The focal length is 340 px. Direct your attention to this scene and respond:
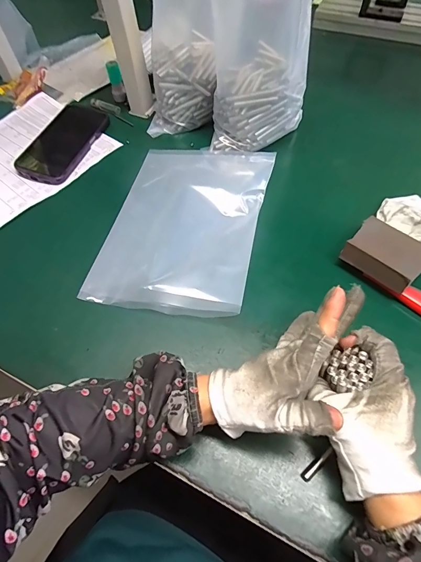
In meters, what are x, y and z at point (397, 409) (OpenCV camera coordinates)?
(0.137, 0.094, 0.251)

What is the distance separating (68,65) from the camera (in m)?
0.68

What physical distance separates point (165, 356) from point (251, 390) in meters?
0.08

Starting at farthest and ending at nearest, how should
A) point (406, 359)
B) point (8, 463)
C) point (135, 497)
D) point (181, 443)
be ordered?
1. point (135, 497)
2. point (406, 359)
3. point (181, 443)
4. point (8, 463)

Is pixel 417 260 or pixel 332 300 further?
pixel 417 260

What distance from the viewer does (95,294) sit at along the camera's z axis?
39.6 cm

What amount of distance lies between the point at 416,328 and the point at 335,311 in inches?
6.11

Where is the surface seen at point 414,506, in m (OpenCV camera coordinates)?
(0.136, 0.150, 0.229)

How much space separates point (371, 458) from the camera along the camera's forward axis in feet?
0.80

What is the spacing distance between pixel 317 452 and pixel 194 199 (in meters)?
0.32

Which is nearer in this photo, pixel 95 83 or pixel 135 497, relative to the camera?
pixel 135 497

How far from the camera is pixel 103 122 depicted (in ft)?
1.91

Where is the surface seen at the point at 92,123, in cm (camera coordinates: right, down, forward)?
(-19.5, -26.1, 57.2)

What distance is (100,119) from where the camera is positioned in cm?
58.3

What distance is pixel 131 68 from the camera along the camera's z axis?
531mm

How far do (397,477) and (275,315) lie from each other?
178 mm

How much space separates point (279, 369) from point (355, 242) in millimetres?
186

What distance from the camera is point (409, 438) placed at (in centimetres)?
25.0

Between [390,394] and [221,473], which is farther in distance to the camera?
[221,473]

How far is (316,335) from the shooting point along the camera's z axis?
0.864 feet

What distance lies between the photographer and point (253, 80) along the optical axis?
463mm

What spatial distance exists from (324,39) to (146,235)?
61.5 cm

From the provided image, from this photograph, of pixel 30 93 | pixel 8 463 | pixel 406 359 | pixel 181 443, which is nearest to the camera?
pixel 8 463
